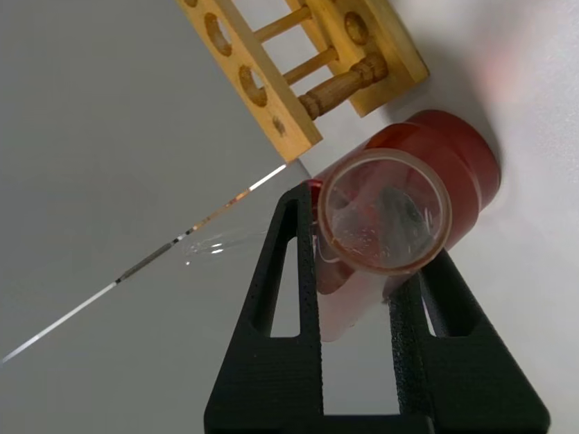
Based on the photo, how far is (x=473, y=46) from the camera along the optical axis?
210 millimetres

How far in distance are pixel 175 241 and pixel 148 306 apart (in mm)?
61

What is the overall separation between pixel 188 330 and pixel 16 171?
0.192m

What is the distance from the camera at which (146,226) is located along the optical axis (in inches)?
15.67

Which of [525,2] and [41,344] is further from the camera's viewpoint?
[41,344]

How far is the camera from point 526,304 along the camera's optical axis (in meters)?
0.294

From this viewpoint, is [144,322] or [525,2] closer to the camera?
[525,2]

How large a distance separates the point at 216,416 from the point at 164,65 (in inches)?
15.55

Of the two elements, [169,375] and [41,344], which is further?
[169,375]

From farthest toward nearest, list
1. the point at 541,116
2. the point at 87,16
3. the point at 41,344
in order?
1. the point at 87,16
2. the point at 41,344
3. the point at 541,116

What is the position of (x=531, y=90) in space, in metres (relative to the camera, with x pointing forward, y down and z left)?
(0.200, -0.058, -0.112)

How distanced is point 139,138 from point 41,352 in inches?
7.61

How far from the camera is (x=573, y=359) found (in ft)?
0.948

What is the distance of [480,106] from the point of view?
228 millimetres

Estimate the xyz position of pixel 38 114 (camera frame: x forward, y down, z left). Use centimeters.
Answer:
(37.6, -8.4, 20.6)

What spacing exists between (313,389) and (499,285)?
27.5cm

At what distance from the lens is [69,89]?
0.385 metres

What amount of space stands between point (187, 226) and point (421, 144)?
9.64 inches

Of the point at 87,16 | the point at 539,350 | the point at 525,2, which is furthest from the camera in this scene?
the point at 87,16

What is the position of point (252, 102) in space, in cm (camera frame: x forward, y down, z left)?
(23.3, -5.9, 1.9)

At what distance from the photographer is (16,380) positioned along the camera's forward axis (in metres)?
0.360

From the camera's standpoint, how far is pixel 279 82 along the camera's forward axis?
21.1 centimetres

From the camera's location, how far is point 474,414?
6.6 centimetres
